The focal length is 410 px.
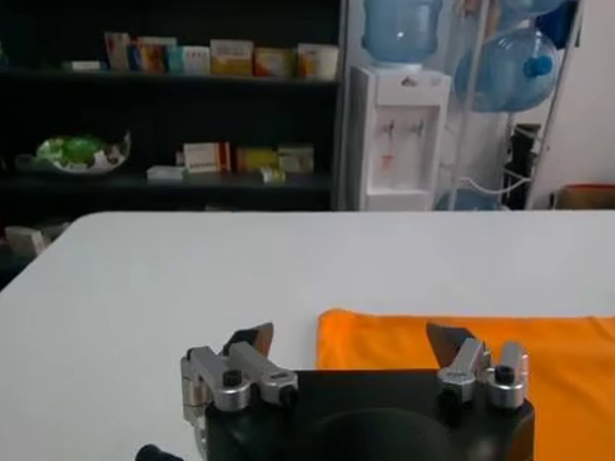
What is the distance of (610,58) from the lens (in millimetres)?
1711

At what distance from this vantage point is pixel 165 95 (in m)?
1.663

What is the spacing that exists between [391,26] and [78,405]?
1.404 metres

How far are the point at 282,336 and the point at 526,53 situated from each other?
1430mm

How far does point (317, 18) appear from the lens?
5.160 feet

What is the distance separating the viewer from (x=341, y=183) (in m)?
1.737

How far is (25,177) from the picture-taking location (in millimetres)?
1555

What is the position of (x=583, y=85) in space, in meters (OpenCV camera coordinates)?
(1.225, -0.642, 1.759)

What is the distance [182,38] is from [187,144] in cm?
39.4

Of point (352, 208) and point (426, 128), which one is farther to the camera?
point (352, 208)

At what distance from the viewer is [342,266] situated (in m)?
0.428

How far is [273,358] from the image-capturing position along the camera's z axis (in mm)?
312

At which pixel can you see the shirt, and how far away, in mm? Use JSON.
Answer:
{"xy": [545, 377], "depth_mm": 290}

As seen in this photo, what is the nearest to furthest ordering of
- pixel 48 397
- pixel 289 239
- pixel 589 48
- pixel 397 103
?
pixel 48 397, pixel 289 239, pixel 397 103, pixel 589 48

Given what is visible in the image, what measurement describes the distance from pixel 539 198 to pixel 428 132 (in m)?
0.925

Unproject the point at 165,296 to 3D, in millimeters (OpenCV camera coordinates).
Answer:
(-128, 60, 382)

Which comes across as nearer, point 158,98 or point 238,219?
point 238,219

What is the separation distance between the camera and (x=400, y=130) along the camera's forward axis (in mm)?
1434
